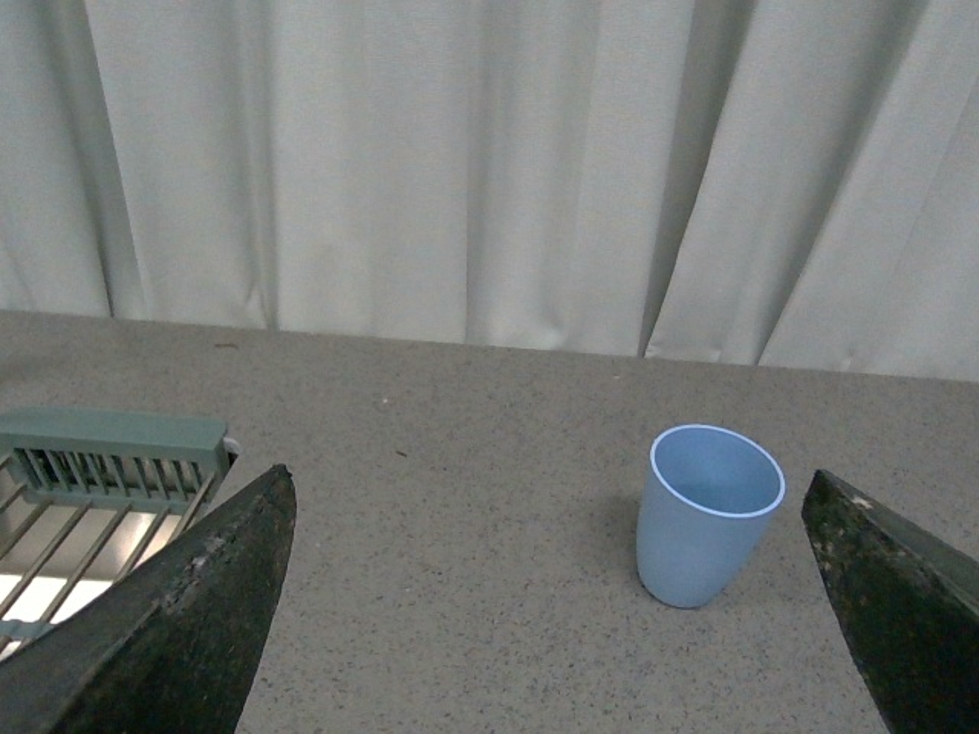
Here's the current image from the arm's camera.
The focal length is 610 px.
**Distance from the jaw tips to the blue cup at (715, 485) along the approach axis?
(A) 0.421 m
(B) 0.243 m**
B

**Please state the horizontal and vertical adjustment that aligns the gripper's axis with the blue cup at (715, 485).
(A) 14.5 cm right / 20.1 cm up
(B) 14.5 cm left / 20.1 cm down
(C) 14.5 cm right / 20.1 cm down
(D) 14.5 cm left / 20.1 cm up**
C

